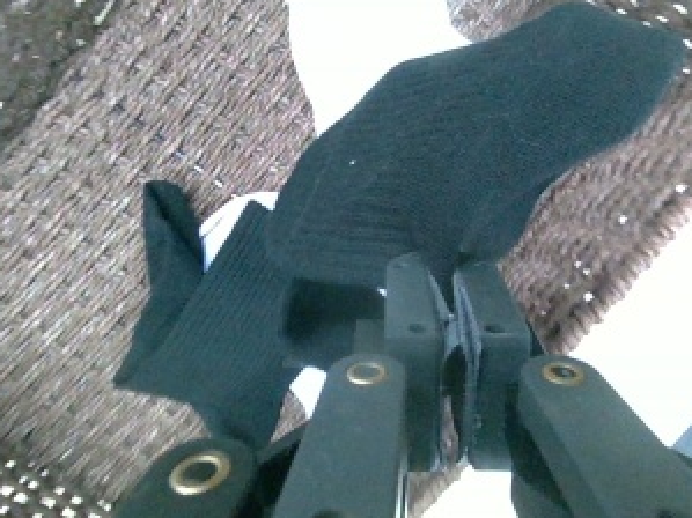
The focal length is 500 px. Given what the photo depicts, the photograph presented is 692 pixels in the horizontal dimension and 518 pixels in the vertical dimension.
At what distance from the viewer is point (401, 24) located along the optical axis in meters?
0.257

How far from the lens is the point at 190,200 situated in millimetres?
279

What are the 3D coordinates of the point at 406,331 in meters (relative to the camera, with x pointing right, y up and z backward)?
(0.010, -0.012, -0.083)

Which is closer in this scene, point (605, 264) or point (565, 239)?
point (605, 264)

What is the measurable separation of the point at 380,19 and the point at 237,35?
0.074 m

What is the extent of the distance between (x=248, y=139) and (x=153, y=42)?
6.6cm

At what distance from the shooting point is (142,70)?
26.7 centimetres

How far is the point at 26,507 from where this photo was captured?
268 mm

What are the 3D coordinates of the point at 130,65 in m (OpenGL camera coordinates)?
(-0.109, 0.099, -0.267)

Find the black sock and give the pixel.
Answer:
(477, 135)

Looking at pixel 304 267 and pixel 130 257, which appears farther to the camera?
pixel 130 257

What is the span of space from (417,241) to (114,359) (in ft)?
0.721

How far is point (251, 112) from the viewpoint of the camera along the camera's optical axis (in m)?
0.271

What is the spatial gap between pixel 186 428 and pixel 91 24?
223mm

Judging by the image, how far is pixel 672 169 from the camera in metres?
0.186

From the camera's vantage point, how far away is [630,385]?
30.8 centimetres

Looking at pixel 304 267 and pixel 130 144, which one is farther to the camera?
pixel 130 144

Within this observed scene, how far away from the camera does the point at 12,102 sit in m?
0.263
